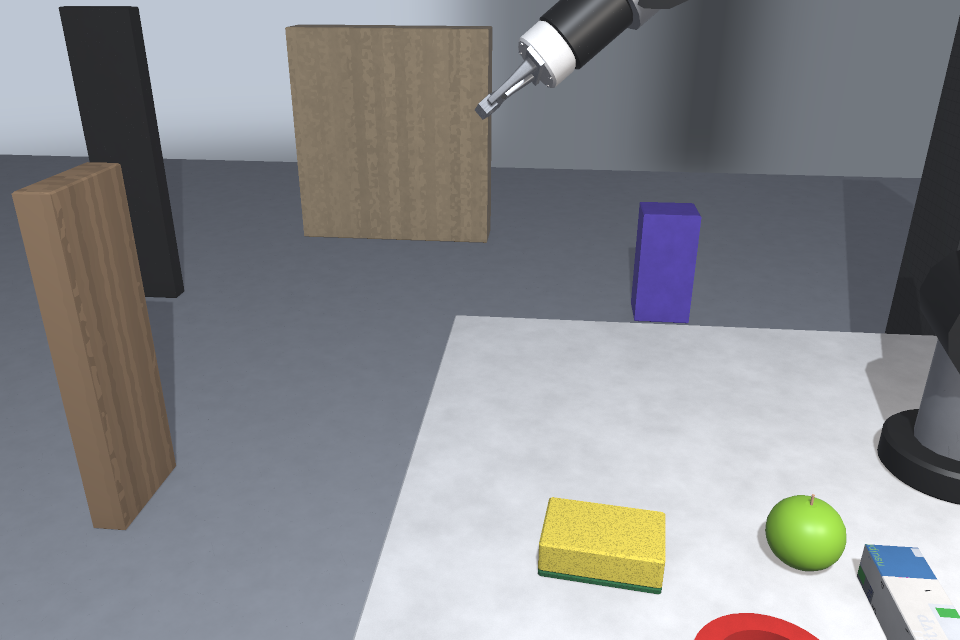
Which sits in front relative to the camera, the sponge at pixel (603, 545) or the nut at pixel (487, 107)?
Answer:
The sponge is the nearer one.
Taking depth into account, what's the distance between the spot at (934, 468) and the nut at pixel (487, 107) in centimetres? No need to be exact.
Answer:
Close to 58 cm.
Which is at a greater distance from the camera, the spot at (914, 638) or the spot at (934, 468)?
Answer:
The spot at (934, 468), it's more distant.
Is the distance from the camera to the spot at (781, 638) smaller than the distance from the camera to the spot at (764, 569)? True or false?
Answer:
true
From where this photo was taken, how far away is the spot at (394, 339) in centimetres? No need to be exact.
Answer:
That's 277 cm.
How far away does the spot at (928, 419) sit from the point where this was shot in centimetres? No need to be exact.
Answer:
That's 81 cm.
